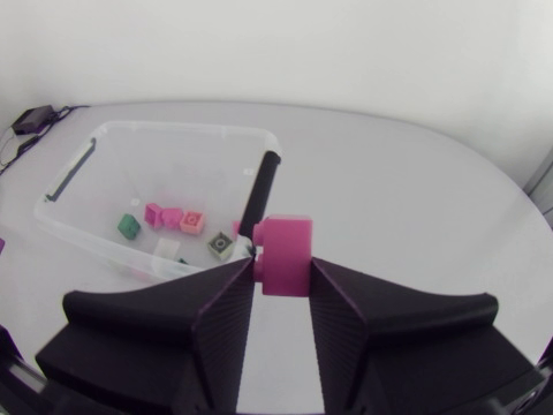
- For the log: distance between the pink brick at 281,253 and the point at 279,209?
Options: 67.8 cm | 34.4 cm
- 34.4 cm
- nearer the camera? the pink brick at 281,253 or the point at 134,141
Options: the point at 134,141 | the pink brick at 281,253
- the pink brick at 281,253
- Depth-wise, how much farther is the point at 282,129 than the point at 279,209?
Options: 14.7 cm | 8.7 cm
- 14.7 cm
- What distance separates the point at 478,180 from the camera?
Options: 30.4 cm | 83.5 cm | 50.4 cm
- 50.4 cm
